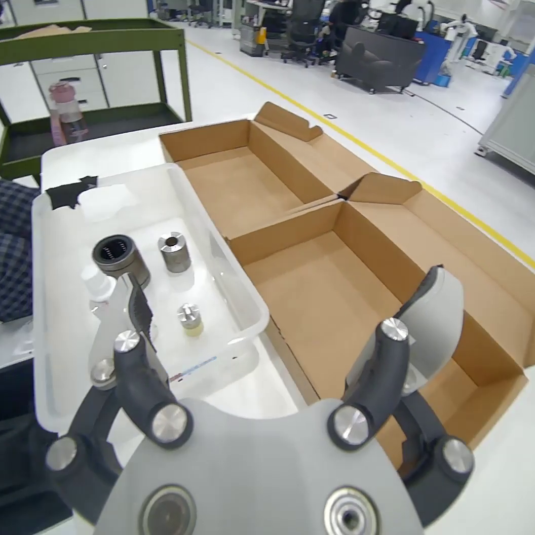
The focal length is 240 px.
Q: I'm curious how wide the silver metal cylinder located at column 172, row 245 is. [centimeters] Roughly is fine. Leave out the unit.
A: 4
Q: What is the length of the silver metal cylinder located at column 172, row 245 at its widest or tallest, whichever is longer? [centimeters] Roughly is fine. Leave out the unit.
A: 6
